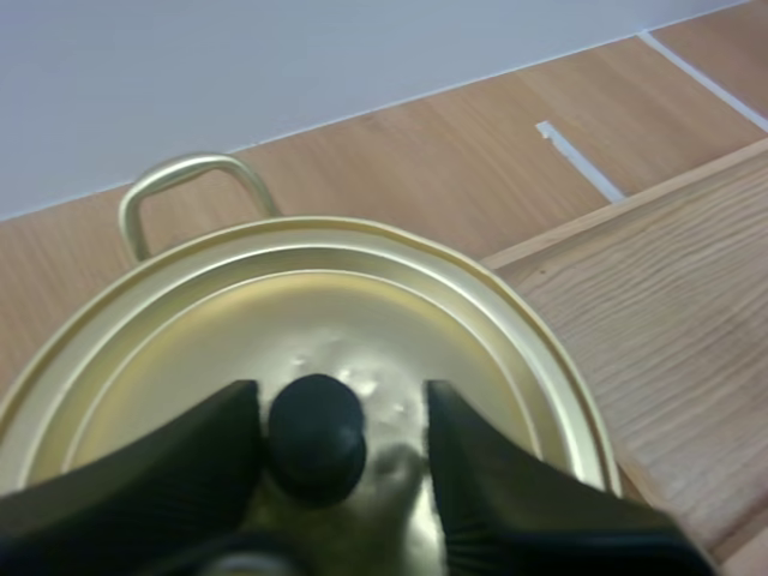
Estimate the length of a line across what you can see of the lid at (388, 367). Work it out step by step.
Actual span ≈ 14.7 cm
Opposite edges: (46, 347), (578, 379)
Span in pixels = sqrt((578 - 46)^2 + (379 - 347)^2) = 533 px
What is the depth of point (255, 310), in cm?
14.6
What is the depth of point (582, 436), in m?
0.131
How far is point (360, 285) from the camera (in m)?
0.156
